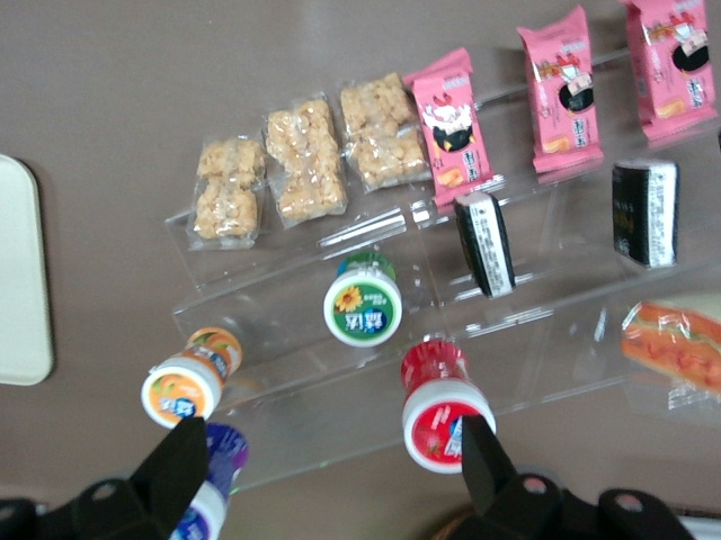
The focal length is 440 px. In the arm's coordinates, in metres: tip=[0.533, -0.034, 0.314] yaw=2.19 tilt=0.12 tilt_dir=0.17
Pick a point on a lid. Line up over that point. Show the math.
Lid: pixel (362, 304)
Spot straight below the gripper: (363, 295)
Gap right in the image ≈ -0.001 m
Gap up in the image ≈ -0.007 m
Image right, in the arm's axes = (cos(yaw), sin(yaw)) = (cos(2.19), sin(2.19)) = (-0.580, 0.814)
Image up, in the arm's axes = (-sin(yaw), cos(yaw)) = (-0.814, -0.580)
Move = gap right × image right + gap up × image up = -0.001 × (-0.580, 0.814) + (-0.007) × (-0.814, -0.580) = (0.006, 0.003) m
New position = tip + move = (0.533, -0.034) + (0.006, 0.003) = (0.539, -0.031) m
Length of the move = √(0.006² + 0.003²) = 0.007 m
Lined up already (within 0.02 m)? 0.007 < 0.02, so yes
